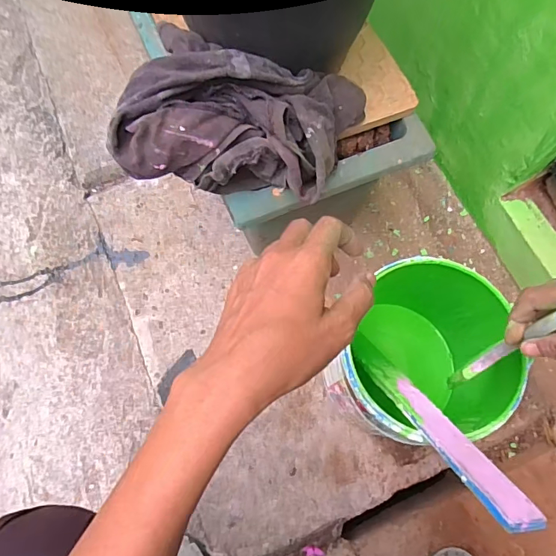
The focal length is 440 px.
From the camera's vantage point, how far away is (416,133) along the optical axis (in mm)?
476

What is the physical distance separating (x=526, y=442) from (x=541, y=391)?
0.07 meters

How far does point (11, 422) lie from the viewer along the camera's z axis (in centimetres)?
65.7

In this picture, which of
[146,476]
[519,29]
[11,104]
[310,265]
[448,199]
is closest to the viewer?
[146,476]

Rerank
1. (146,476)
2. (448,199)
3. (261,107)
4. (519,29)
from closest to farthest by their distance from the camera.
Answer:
(146,476) < (261,107) < (519,29) < (448,199)

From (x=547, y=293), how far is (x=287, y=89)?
0.27 metres

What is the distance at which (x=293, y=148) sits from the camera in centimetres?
38.3

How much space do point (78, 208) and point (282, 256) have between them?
1.831 feet

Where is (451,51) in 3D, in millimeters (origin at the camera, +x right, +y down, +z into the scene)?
(232, -304, 596)

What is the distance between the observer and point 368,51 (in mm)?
496

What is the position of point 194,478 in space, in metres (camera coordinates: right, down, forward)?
(-0.038, 0.092, 0.205)

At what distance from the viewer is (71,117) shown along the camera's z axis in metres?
0.76

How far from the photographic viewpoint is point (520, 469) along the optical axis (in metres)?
0.60

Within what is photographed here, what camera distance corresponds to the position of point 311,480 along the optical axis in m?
0.58

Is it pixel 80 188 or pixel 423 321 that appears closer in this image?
pixel 423 321

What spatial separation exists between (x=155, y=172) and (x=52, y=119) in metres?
0.50

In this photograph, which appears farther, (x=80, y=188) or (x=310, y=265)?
(x=80, y=188)

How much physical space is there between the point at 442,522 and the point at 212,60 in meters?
0.59

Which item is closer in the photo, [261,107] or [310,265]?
[310,265]

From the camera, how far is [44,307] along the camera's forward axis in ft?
2.23

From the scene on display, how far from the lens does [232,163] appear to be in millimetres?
386

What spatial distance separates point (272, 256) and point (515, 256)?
0.51 meters

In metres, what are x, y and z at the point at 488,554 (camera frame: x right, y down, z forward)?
(0.262, 0.345, 0.555)
